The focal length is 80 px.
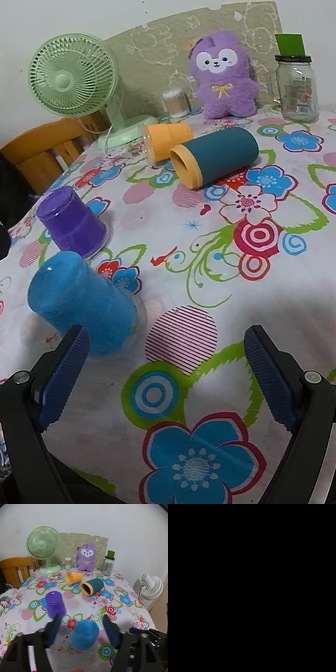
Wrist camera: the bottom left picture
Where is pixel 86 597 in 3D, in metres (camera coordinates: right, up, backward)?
(0.011, -0.040, -0.352)

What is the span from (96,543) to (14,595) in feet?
2.181

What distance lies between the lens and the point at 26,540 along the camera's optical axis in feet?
1.040

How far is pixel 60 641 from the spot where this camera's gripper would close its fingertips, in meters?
0.134

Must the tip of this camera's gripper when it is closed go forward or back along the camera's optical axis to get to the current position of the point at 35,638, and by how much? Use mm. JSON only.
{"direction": "back", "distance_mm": 75}

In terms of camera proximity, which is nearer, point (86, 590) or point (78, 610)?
point (78, 610)

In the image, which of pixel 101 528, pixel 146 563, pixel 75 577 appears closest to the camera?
pixel 75 577

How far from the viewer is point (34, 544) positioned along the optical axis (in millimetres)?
341

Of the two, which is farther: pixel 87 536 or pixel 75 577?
pixel 87 536

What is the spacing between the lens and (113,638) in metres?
0.066

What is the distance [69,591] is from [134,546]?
0.709 metres

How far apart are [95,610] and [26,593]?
1.121 ft

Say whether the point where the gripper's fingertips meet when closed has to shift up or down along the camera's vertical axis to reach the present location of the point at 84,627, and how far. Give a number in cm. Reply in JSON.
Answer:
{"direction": "down", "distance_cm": 3.8}

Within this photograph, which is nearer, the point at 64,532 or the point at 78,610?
the point at 78,610

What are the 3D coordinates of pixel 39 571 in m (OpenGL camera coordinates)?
(-0.329, 0.126, -0.518)

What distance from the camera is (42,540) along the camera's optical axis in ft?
1.110

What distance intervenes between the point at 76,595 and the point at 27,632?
256 mm

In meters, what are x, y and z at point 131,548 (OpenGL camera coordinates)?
(0.440, 0.371, -0.581)

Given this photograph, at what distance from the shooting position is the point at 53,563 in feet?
2.035

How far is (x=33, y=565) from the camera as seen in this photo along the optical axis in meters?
0.576

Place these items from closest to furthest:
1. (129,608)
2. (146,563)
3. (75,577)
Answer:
(129,608) → (75,577) → (146,563)

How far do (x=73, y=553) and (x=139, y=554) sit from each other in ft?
2.155

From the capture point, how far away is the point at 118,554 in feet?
2.036

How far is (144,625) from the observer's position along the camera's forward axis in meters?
0.240

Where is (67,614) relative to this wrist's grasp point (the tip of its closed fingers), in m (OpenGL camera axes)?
(-0.054, -0.048, -0.139)

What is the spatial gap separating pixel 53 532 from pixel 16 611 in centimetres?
43.9

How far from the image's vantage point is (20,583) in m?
0.679
